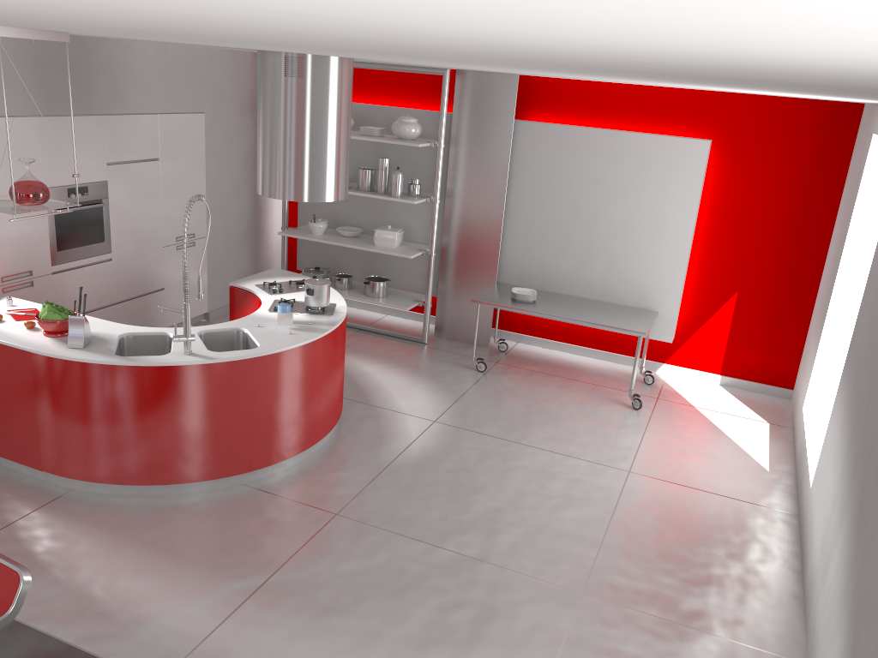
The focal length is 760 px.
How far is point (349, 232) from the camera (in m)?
7.625
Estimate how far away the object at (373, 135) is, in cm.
717.4
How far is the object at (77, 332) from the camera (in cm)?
442.5
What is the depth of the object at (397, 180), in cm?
705.4
